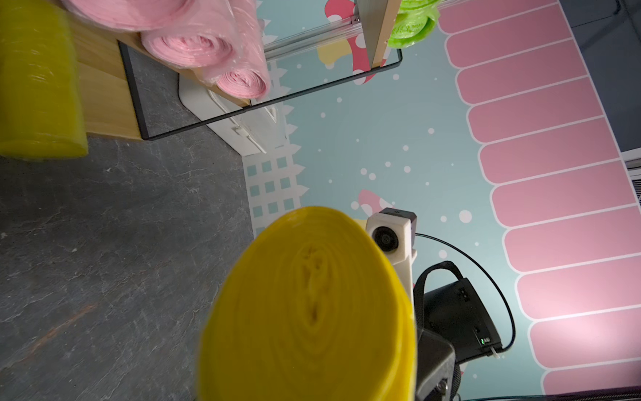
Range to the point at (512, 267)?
60.1 centimeters
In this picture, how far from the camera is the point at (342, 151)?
69.0 centimeters
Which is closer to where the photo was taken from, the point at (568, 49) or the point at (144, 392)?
the point at (144, 392)
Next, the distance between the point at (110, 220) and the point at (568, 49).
101.7 centimeters
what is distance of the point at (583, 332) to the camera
57.2 centimeters
